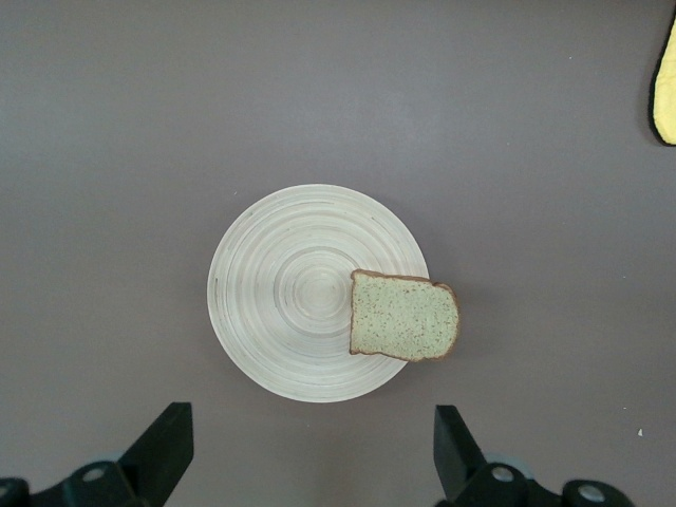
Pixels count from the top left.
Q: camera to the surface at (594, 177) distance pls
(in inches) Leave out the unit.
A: 20.9
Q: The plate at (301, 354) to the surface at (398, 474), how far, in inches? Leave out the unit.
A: 9.6
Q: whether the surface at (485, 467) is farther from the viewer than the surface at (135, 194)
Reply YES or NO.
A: NO
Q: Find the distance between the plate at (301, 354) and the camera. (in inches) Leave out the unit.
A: 22.8
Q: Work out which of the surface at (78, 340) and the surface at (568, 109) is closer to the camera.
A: surface at (568, 109)
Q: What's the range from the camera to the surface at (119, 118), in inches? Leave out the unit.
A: 21.9
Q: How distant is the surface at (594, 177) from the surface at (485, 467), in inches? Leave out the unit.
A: 21.3
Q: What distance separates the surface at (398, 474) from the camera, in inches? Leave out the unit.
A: 24.3
